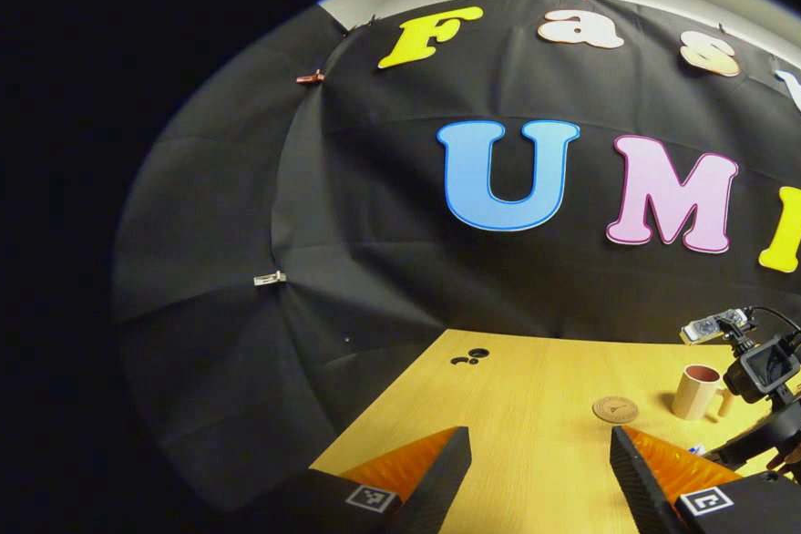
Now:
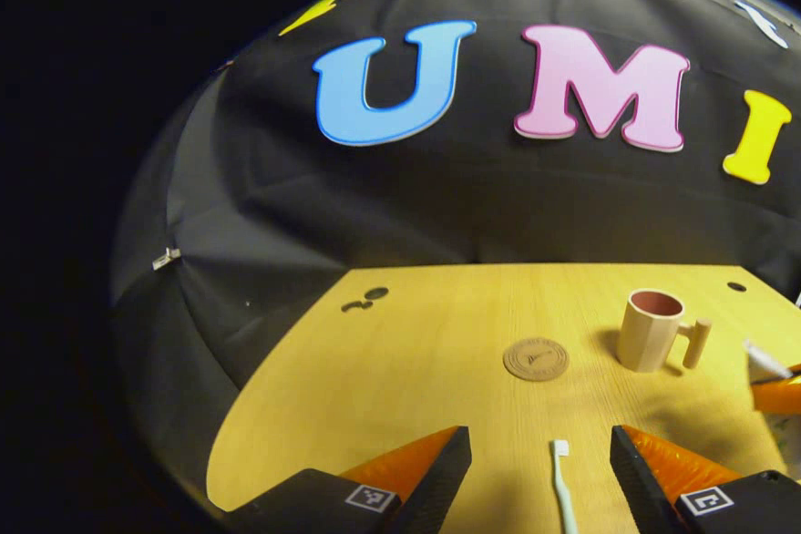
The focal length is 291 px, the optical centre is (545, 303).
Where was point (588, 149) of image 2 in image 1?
[658, 253]
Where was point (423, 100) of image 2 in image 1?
[539, 199]
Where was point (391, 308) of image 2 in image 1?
[493, 365]
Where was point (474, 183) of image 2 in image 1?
[570, 274]
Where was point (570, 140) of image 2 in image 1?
[646, 246]
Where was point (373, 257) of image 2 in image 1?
[470, 322]
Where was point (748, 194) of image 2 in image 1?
[779, 282]
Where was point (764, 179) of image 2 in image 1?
[792, 267]
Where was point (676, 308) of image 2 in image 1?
[715, 376]
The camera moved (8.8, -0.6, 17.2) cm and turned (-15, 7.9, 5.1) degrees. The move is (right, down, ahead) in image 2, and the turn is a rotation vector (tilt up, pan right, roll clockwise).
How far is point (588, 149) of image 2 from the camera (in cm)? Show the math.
Match in image 1: (658, 253)
Lens distortion: too large to triangulate
Depth by eye ≈ 49.1 cm
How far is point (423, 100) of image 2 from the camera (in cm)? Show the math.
Match in image 1: (539, 199)
Lens distortion: too large to triangulate
Depth by eye ≈ 37.0 cm
